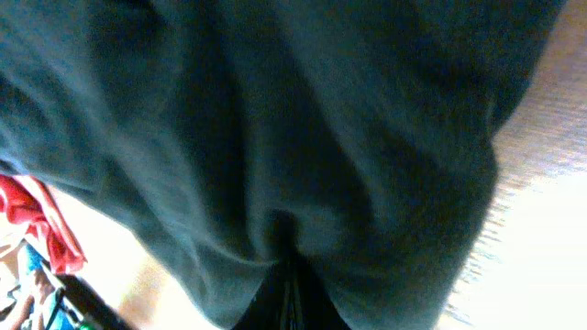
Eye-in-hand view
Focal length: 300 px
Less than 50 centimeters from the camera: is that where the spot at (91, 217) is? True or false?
True
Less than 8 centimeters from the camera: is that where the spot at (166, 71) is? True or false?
False
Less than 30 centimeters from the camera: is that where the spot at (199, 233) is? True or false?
True
